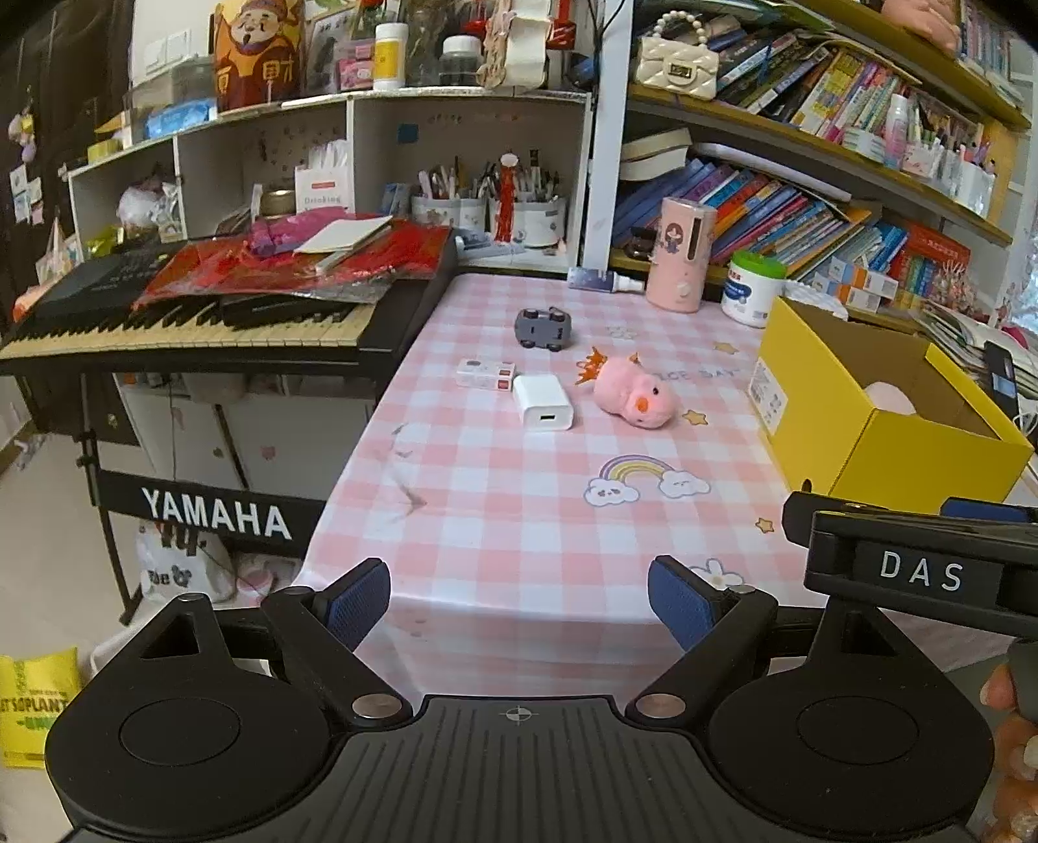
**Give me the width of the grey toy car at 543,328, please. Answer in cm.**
4.4

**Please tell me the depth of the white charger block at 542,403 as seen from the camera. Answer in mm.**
396

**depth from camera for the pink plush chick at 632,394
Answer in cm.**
40.5

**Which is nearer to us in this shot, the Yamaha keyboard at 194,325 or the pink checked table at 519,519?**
pink checked table

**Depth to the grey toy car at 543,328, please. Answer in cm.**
51.6

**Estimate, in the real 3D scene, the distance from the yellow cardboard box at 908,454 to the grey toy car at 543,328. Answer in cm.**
38.1

